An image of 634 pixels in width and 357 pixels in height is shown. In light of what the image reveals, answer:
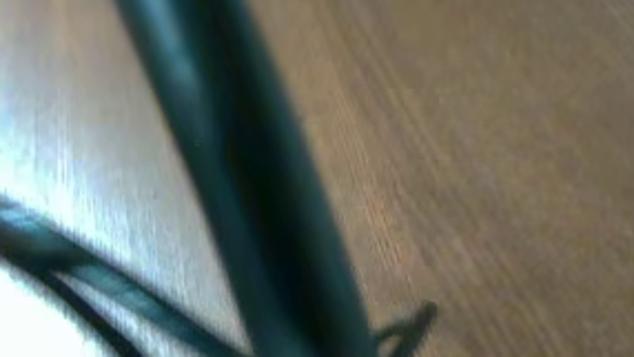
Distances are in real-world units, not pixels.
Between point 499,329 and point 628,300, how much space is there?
0.06 m

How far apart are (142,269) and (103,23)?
0.23 metres

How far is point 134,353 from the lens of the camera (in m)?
0.33

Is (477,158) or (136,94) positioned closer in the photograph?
(477,158)

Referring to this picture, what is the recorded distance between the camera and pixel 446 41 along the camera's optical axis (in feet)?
1.48

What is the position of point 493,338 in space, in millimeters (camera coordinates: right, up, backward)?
(75, -68, -297)

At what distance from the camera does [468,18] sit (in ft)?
1.52

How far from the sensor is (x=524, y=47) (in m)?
0.43

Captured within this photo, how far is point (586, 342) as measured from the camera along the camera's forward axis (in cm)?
28.6

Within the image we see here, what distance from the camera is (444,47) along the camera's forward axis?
0.45 m

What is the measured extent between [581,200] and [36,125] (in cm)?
31.9

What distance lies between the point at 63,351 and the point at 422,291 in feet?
0.53

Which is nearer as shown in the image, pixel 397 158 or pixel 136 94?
pixel 397 158

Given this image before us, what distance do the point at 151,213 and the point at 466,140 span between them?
16.9 cm

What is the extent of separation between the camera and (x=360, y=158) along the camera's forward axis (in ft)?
1.27

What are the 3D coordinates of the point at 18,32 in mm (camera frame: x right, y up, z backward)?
(-202, 101, -539)

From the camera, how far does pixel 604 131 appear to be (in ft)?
1.21

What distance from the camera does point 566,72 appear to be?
40.9cm

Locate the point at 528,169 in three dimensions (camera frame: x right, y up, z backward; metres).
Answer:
(0.110, 0.005, -0.361)

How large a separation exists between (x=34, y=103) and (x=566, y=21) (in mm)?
336
